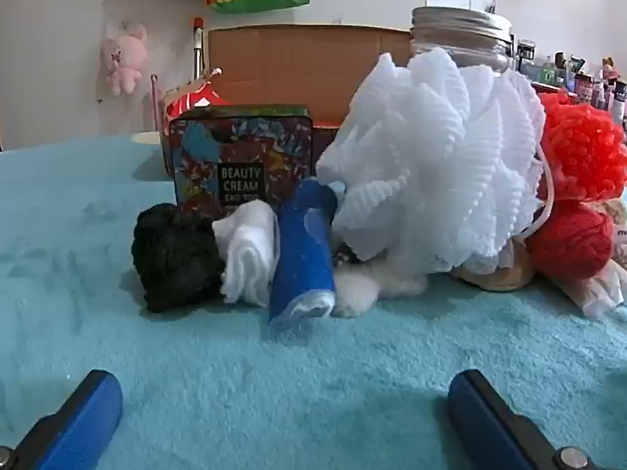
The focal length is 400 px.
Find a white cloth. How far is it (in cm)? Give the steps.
Location: (245, 237)
Opposite edges: (221, 256), (277, 252)
Size in the image = √((277 − 221)² + (256 − 252)²) = 56 px
Real size ≈ 2.1 cm
Depth = focal length × real size ÷ size in the image = 400 × 2.1 ÷ 56 = 15.0 cm
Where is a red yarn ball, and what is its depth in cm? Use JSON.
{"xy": [571, 246], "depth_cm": 13.5}
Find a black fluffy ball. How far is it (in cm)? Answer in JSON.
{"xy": [177, 260], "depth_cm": 14.2}
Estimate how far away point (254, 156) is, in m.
0.181
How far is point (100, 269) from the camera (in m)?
0.179
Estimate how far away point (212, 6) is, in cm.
103.5
